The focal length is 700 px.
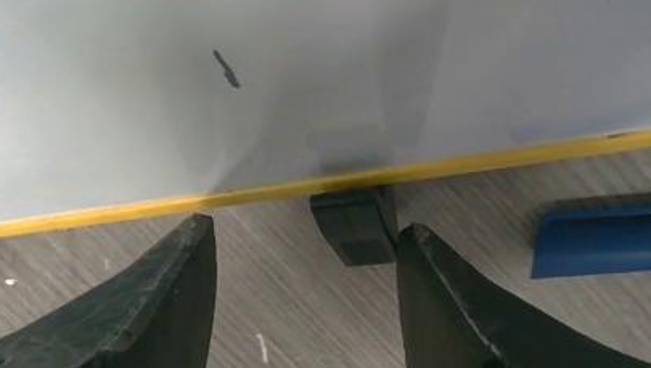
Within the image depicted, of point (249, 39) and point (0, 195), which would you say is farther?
point (0, 195)

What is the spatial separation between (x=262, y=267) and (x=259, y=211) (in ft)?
0.054

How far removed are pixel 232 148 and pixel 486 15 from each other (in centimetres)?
6.7

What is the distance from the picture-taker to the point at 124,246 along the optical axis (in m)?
0.189

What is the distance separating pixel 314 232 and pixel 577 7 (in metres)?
0.081

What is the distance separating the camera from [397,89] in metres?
0.155

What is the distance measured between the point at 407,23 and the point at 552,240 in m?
0.058

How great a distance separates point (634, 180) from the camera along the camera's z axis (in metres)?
0.156

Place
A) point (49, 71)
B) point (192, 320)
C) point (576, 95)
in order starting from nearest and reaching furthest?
point (192, 320), point (576, 95), point (49, 71)

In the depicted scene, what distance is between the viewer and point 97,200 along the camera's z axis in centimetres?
18.5

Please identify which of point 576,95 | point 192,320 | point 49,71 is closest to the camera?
point 192,320

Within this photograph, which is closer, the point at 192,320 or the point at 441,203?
the point at 192,320

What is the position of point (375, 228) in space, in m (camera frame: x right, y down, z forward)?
(0.011, 0.010, 0.162)

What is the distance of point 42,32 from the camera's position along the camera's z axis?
0.543ft

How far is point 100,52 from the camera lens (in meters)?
0.166

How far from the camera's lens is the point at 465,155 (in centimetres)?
15.8

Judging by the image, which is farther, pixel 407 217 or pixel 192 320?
pixel 407 217

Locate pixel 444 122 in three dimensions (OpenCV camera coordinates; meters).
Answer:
(0.027, -0.014, 0.156)

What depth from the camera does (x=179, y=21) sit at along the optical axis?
0.522 ft

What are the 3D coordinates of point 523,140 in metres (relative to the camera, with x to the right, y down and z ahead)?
(0.044, -0.010, 0.154)

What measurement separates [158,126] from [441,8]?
74mm

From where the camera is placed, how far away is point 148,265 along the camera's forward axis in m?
0.116
